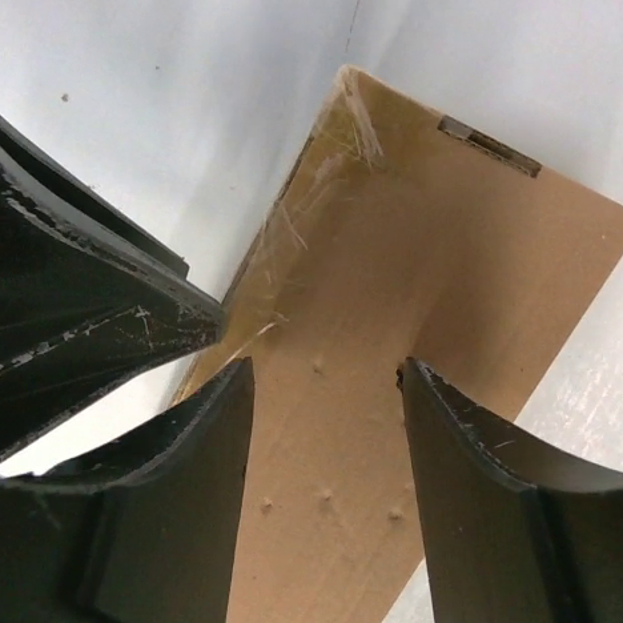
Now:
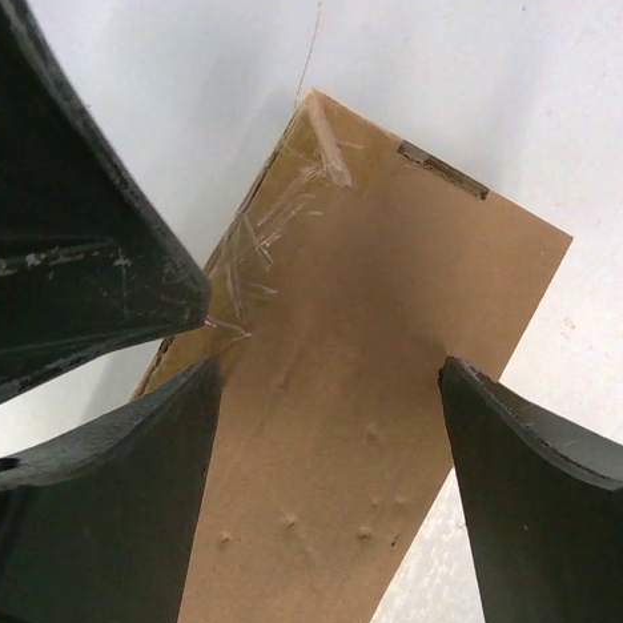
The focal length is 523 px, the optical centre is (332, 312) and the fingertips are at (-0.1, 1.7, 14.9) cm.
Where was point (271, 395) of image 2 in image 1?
[307, 378]
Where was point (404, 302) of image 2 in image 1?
[438, 287]
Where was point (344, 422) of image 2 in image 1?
[377, 408]
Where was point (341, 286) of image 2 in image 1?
[375, 274]
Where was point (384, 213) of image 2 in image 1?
[421, 197]
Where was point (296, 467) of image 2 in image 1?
[331, 447]
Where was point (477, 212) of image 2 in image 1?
[526, 192]
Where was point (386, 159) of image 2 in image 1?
[425, 137]
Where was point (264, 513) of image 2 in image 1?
[302, 486]
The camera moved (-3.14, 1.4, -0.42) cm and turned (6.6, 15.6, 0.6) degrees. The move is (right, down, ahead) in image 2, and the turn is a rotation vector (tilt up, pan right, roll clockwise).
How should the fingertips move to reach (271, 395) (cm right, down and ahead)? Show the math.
Same point in image 1: (307, 378)
Lens distortion: small
With the camera's turn undone = (307, 378) rotated by (-6.6, -15.6, -0.6) degrees = (157, 447)
Disparity in x = 157 - 271 = -114 px
Pixels from centre = 157 - 332 = -175 px
Depth = (focal length * move right - pixels from centre * move ahead) / disparity = (523 * (-3.14) - (-175) * (-0.42)) / (-114) = (-1642.22 - 73.5) / (-114) = -1715.72 / (-114) = 15.1 cm
Right of the camera = (x - centre x) * depth / focal length = (271 - 332) * 15.1 / 523 = -1.8 cm
Down from the camera = (y - centre y) * depth / focal length = (395 - 312) * 15.1 / 523 = 2.4 cm
From the fingertips = (right, down, depth) - fingertips = (-1.8, 2.4, 15.1) - (-0.1, 1.7, 14.9) = (-1.7, 0.7, 0.2) cm
If I closed now, would that point be between the fingertips? yes
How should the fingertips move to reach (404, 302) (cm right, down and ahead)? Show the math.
Same point in image 1: (438, 287)
Lens distortion: small
With the camera's turn undone = (438, 287) rotated by (-6.6, -15.6, -0.6) degrees = (294, 347)
Disparity in x = 294 - 404 = -110 px
Pixels from centre = 294 - 332 = -38 px
Depth = (focal length * move right - pixels from centre * move ahead) / disparity = (523 * (-3.14) - (-38) * (-0.42)) / (-110) = (-1642.22 - 15.96) / (-110) = -1658.18 / (-110) = 15.1 cm
Right of the camera = (x - centre x) * depth / focal length = (404 - 332) * 15.1 / 523 = 2.1 cm
Down from the camera = (y - centre y) * depth / focal length = (302 - 312) * 15.1 / 523 = -0.3 cm
From the fingertips = (right, down, depth) - fingertips = (2.1, -0.3, 15.1) - (-0.1, 1.7, 14.9) = (2.2, -2.0, 0.2) cm
If I closed now, would that point be between the fingertips? no
